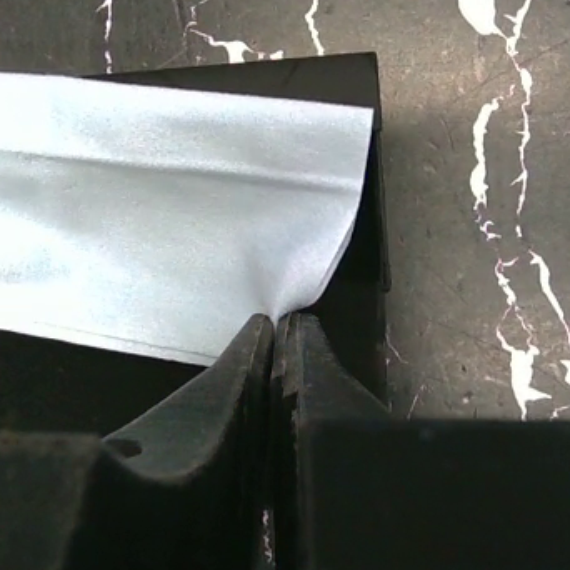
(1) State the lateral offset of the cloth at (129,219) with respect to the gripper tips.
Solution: 3.3 cm left.
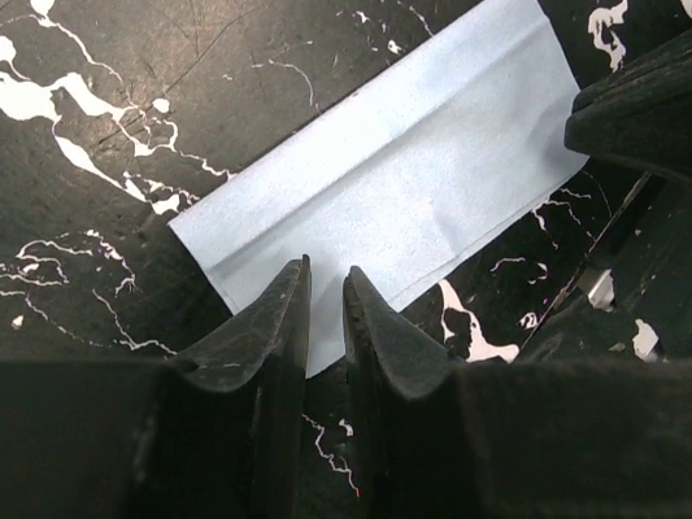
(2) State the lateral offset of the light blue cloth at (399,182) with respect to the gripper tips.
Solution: 2.3 cm right.
